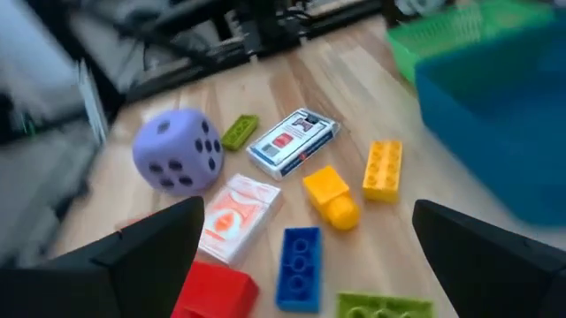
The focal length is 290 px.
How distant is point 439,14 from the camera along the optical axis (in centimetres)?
38.9

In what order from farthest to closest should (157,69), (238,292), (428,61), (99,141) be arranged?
1. (157,69)
2. (99,141)
3. (428,61)
4. (238,292)

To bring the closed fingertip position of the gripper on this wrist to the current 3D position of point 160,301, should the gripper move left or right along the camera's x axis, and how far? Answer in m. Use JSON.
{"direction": "left", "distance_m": 0.044}

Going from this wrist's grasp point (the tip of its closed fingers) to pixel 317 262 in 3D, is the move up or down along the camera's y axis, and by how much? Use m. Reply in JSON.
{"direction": "down", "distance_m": 0.064}

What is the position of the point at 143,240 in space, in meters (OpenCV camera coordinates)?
(-0.034, 0.019, 0.069)

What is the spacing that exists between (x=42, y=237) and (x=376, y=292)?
16.94 inches

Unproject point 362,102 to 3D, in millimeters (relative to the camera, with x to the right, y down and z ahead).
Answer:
(107, -78, 395)

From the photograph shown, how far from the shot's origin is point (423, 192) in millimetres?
271

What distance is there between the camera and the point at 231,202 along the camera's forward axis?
30.7 centimetres

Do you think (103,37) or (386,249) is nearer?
(386,249)

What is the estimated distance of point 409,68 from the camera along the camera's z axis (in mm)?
372

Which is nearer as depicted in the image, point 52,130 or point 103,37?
point 103,37

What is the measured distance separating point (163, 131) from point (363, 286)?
26.7 centimetres

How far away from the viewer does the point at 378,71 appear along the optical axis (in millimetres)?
439

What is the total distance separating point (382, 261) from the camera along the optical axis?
236mm

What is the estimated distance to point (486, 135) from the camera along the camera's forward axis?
212mm

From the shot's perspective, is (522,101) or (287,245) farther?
(522,101)

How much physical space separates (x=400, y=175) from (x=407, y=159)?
0.02m

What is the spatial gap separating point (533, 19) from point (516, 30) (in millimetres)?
63

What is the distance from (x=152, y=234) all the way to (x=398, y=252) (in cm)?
21.7

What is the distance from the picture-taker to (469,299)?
80 mm

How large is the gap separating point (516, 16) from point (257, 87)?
37.3cm

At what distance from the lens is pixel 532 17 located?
33.2 centimetres

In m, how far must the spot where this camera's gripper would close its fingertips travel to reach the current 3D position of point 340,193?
0.15

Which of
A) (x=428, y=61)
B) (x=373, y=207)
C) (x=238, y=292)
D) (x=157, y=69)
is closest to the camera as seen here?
(x=238, y=292)

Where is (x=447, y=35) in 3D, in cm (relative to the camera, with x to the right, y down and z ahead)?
(23.2, -17.6, 40.4)

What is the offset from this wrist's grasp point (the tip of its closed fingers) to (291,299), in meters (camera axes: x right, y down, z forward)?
(-0.005, 0.088, 0.109)
